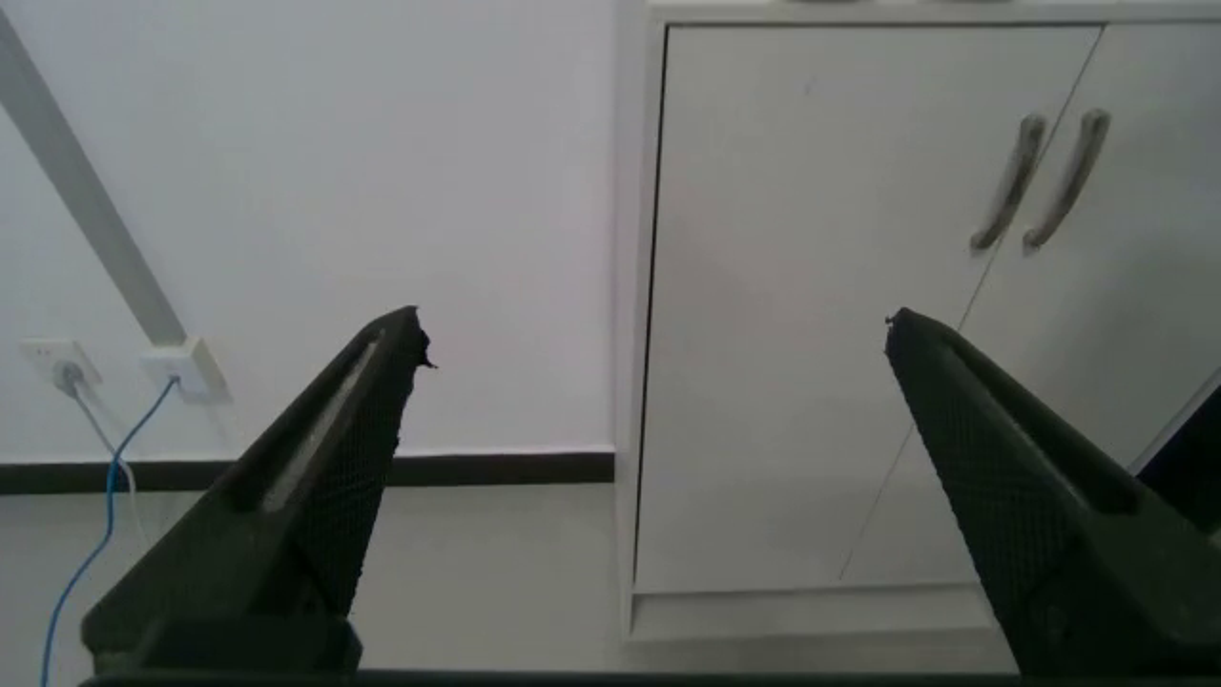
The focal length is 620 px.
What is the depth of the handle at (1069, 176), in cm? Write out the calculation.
Real size ~ 10.0 cm
Opposite edges: (1035, 248), (1102, 111)
Size in the image = sqrt((1102 - 1035)**2 + (248 - 111)**2) = 153 px
Depth = focal length * real size / size in the image = 620 * 10.0 / 153 = 40.5 cm
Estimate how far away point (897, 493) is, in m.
0.677
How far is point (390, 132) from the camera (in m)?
0.690
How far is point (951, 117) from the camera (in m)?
0.406
